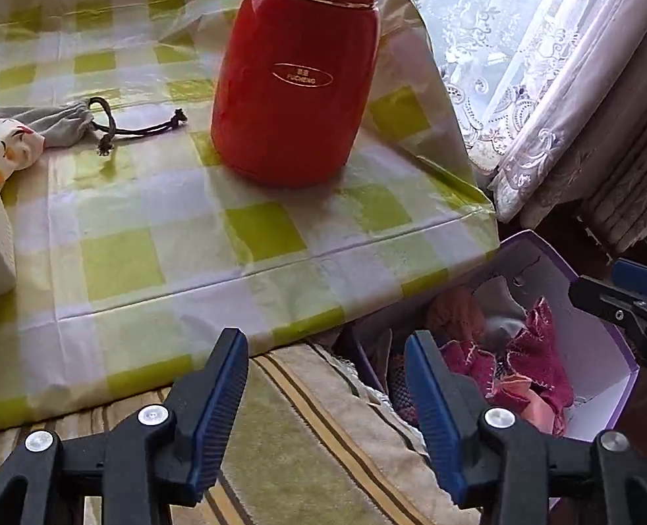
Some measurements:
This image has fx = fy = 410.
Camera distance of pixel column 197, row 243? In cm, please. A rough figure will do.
Somewhere near 30 centimeters.
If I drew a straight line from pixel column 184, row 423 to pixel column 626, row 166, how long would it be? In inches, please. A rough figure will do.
74 inches or so.
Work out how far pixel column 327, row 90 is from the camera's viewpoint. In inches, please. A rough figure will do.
That's 11 inches.
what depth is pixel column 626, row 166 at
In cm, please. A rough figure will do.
Approximately 134 centimeters.
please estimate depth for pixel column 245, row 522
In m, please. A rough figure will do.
Its depth is about 0.15 meters.
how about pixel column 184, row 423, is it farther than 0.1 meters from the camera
No
